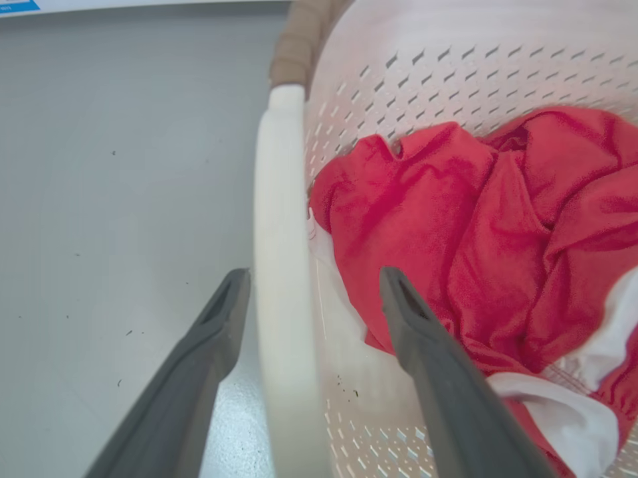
1. What is the distance between the camera and the spot at <462, 372>?
approx. 0.064 m
2. What is the distance between the camera and the spot at <365, 412>?
approx. 0.200 m
3. What is the distance between the camera and the spot at <194, 65>?
approx. 0.206 m
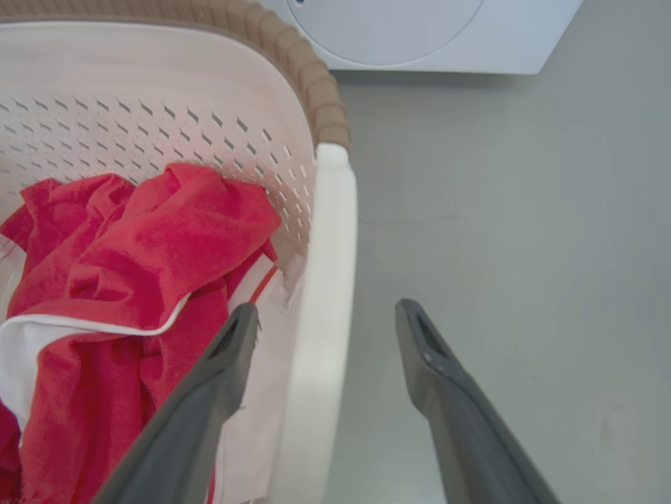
4. What is the distance between the camera and the spot at <356, 92>?
approx. 0.253 m
5. What is the distance between the camera and the white appliance located at <433, 35>?
approx. 0.187 m
6. What is the distance between the camera and the spot at <630, 187>?
approx. 0.225 m
